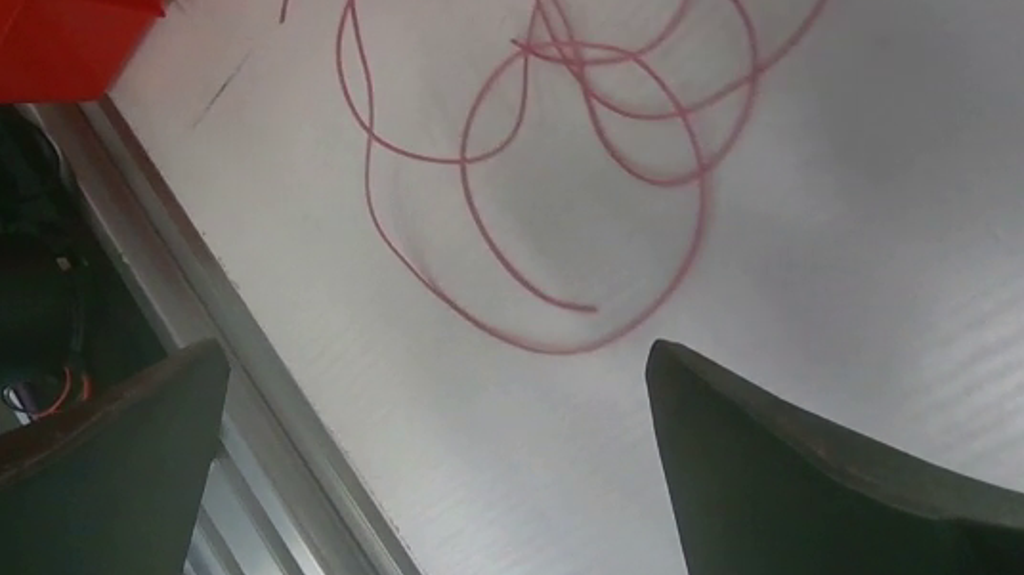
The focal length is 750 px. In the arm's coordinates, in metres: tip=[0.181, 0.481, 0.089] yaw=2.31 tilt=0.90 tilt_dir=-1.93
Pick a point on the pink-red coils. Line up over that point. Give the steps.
Pink-red coils: pixel (589, 65)
Spot straight below the gripper: (567, 314)
Gap right in the picture ~ 0.006 m
Gap up in the picture ~ 0.068 m
Picture right, in the arm's axes = (cos(yaw), sin(yaw)) = (cos(2.31), sin(2.31)) = (-0.674, 0.739)
Picture up, in the arm's axes = (-sin(yaw), cos(yaw)) = (-0.739, -0.674)
Move = gap right * picture right + gap up * picture up = 0.006 * (-0.674, 0.739) + 0.068 * (-0.739, -0.674) = (-0.054, -0.041) m
New position = tip + move = (0.181, 0.481) + (-0.054, -0.041) = (0.127, 0.440) m
Length of the move = sqrt((-0.054)**2 + (-0.041)**2) = 0.068 m
Lined up before the move (within 0.02 m)? 0.068 >= 0.02, so no
